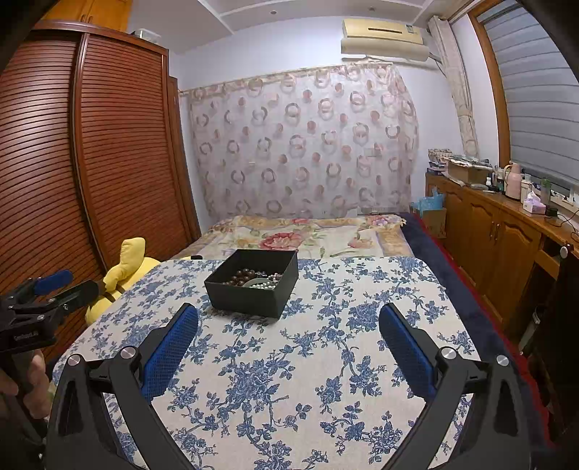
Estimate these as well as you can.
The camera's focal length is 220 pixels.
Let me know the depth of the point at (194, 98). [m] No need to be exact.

1.9

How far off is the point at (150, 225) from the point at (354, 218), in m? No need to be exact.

1.3

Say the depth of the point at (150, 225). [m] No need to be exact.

1.1

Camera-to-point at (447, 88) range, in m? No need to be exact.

1.4

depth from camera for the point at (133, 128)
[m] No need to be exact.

0.9

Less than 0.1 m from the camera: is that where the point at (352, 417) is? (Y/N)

N.

